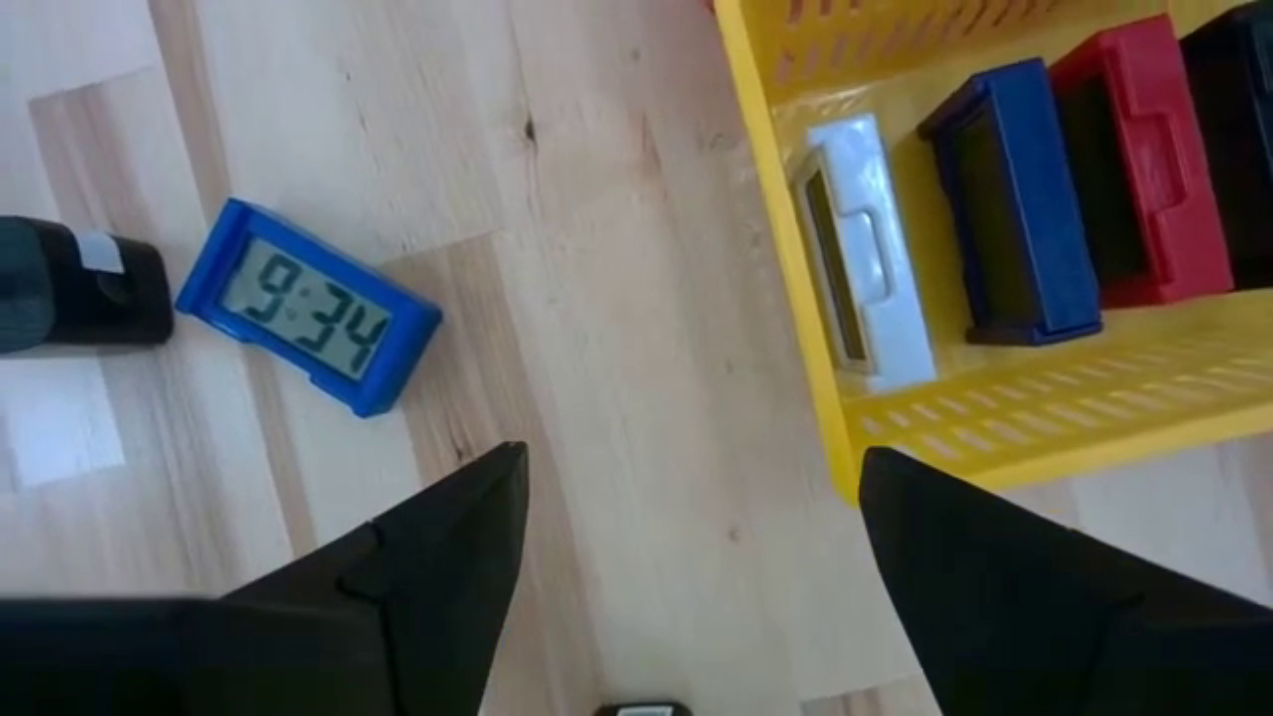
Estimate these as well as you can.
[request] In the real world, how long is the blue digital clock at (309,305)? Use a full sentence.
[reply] The length of the blue digital clock at (309,305) is about 64 millimetres.
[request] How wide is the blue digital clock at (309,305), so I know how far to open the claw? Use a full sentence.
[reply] In reality, the blue digital clock at (309,305) is 33 millimetres wide.
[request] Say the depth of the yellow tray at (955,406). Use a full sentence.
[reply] The yellow tray at (955,406) is at a depth of 164 millimetres.
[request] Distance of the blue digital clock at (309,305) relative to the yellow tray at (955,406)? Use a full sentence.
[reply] The Euclidean distance from the yellow tray at (955,406) to the blue digital clock at (309,305) measures 173 millimetres.
